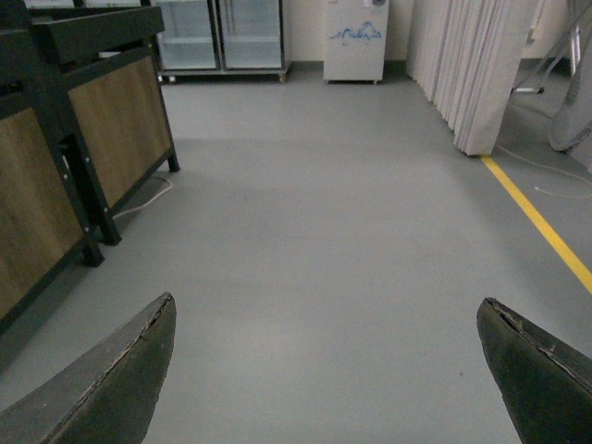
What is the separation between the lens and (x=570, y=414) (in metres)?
0.071

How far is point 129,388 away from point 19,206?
1121mm

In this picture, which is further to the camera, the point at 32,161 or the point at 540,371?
the point at 32,161

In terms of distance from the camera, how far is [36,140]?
3.306 ft

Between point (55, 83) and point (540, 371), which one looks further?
point (55, 83)

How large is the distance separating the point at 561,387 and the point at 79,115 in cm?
138.1

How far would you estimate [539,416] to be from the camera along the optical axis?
3.07 inches

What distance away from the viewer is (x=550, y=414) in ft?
0.247

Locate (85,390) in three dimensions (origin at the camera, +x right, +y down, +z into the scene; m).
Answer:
(-0.037, 0.029, 0.065)

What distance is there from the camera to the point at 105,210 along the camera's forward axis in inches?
50.52

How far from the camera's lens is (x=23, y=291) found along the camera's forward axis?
0.964m

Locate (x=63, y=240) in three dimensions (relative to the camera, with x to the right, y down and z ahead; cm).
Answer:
(-70.6, 4.1, 110.8)

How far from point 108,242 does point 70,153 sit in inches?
13.72

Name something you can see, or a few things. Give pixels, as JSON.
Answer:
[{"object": "white curtain", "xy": [472, 64]}]

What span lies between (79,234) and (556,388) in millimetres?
1337

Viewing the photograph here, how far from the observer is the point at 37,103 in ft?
3.307

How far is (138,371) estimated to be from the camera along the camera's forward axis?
0.259 ft

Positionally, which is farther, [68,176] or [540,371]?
[68,176]
